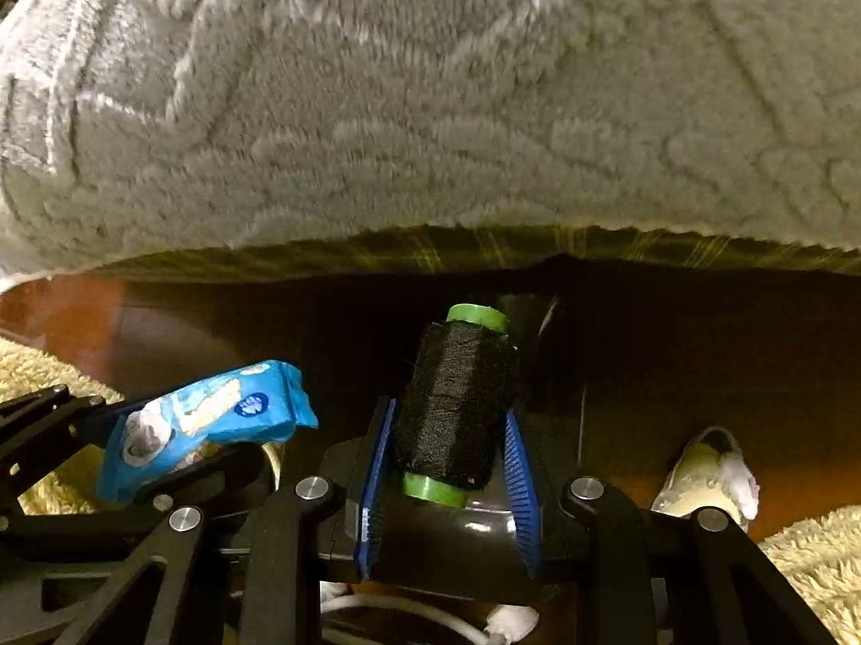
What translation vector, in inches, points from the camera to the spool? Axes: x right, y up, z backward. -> (0.1, -0.9, -4.0)
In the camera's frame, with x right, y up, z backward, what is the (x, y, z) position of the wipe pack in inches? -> (-3.4, -1.6, -5.3)
